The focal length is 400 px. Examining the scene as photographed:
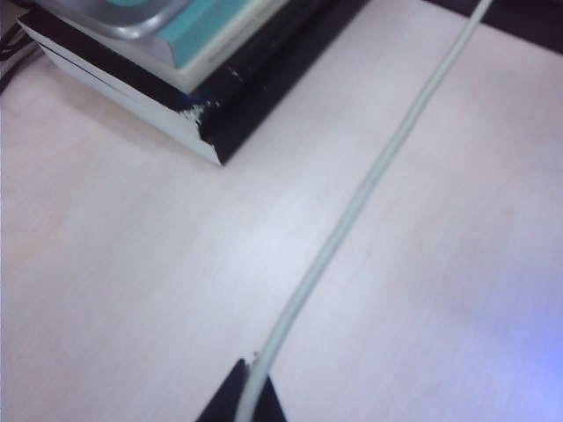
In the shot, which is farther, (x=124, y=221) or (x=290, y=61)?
(x=290, y=61)

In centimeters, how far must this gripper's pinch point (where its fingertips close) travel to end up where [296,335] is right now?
19.1

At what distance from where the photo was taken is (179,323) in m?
0.284

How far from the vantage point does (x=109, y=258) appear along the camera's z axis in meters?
0.306

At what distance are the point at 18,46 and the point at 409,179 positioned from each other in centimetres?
39.1

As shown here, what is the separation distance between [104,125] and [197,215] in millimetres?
130

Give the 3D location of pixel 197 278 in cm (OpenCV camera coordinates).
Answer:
(-6.8, 4.9, 29.8)

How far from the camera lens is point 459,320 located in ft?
0.926

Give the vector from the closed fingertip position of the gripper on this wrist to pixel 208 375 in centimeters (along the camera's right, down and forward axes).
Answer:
(-4.5, 7.2, 17.4)

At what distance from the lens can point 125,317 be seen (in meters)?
0.286

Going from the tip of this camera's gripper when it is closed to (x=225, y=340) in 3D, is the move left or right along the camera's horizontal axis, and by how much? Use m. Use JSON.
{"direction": "left", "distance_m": 0.035}

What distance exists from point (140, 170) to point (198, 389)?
0.182 m

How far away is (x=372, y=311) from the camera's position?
28.6 centimetres

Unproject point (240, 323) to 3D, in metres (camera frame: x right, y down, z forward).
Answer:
(-0.034, 0.079, 0.283)

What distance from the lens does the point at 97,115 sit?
366 mm

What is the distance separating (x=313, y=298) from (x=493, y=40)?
12.48 inches

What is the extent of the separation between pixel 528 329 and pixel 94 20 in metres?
0.368

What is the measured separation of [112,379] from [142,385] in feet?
0.071

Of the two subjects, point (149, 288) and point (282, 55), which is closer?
point (149, 288)

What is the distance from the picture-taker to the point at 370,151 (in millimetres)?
345

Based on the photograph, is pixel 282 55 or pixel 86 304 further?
pixel 282 55

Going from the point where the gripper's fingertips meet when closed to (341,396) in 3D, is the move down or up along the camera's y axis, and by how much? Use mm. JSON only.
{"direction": "down", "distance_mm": 82}

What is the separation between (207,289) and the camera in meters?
0.294

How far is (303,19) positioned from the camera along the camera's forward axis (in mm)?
358

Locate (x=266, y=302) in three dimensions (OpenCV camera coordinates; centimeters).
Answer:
(-1.7, 6.6, 28.9)
